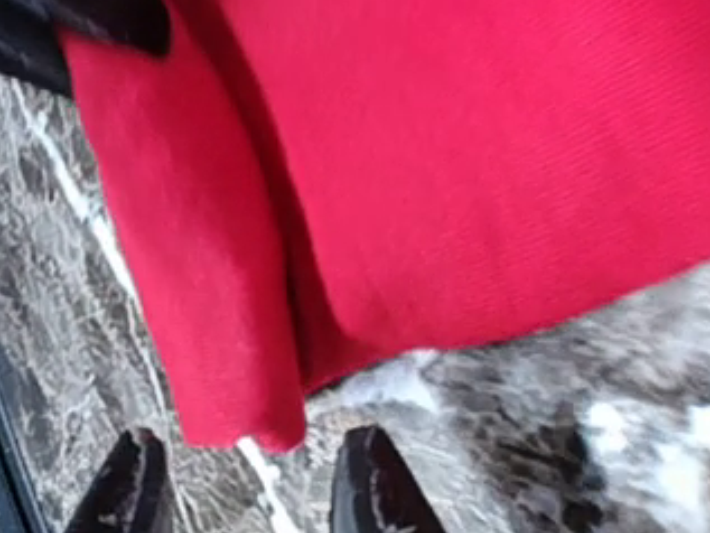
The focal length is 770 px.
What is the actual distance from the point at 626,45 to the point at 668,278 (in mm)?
27

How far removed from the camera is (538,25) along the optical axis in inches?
3.35

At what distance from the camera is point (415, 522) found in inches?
2.49

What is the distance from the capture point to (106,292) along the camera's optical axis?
159 millimetres

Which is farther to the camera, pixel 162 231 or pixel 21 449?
pixel 21 449

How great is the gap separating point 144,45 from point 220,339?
1.81 inches

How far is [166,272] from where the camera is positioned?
0.358ft

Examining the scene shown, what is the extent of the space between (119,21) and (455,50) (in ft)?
0.16

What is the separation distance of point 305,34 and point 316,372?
5.1 cm

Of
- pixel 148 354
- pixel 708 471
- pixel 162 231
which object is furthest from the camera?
pixel 148 354

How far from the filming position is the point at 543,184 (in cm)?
8.9

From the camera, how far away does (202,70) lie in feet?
0.38

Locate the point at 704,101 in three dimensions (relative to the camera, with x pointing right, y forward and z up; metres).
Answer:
(0.038, 0.076, 0.017)

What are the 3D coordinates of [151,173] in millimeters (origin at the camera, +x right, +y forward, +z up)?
(-30, 108, 13)

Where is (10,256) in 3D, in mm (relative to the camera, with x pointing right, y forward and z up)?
(-90, 186, 2)

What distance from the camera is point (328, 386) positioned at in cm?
12.3

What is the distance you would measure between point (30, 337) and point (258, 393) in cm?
10.6

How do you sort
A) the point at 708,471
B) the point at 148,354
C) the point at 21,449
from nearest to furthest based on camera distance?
the point at 708,471, the point at 148,354, the point at 21,449

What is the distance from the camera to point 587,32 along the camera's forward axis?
8.1 cm

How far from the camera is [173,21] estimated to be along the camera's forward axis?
0.383ft

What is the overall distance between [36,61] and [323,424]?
0.240 feet

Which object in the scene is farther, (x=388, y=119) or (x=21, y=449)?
(x=21, y=449)
